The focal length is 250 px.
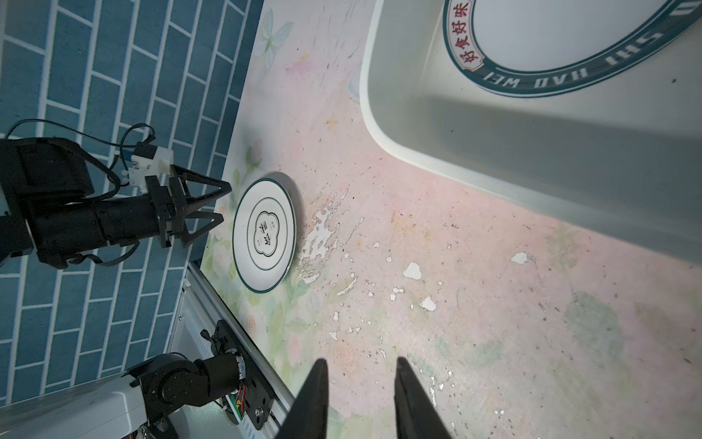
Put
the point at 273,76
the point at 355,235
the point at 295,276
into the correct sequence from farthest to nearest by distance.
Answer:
the point at 273,76 > the point at 295,276 > the point at 355,235

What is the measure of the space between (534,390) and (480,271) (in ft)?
0.32

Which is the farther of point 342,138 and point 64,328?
point 64,328

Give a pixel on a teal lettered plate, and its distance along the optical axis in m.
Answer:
[570,38], 0.185 m

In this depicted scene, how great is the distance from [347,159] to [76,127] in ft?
1.45

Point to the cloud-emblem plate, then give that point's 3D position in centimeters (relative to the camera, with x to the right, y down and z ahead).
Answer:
(264, 235), at (-15.3, 1.6, 42.6)

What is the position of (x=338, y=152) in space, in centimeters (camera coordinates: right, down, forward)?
(-2.0, -9.6, 34.7)

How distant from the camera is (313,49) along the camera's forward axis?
0.40 m

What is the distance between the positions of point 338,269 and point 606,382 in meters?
0.26

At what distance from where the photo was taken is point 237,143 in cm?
51.6

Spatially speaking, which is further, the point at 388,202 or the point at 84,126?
the point at 84,126

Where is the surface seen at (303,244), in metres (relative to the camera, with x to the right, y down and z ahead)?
(-0.075, 0.027, 0.374)

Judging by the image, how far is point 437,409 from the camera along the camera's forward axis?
0.809ft

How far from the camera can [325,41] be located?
381 millimetres

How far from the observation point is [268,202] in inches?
16.60

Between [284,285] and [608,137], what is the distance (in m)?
0.40

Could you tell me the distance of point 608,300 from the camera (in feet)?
0.60

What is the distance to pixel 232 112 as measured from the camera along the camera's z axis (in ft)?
1.81

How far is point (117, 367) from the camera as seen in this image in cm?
58.2
